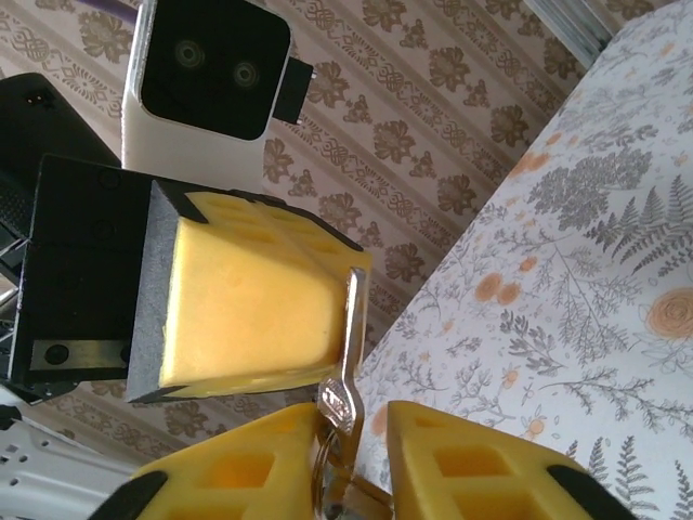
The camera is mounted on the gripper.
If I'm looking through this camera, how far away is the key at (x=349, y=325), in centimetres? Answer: Depth: 7.7 centimetres.
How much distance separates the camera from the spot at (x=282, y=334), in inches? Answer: It's roughly 3.1 inches from the lens.
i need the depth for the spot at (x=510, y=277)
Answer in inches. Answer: Around 18.5 inches.
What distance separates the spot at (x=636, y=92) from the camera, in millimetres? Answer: It's about 481 millimetres away.
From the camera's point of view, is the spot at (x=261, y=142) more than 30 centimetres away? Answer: no
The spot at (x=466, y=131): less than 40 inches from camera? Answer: yes
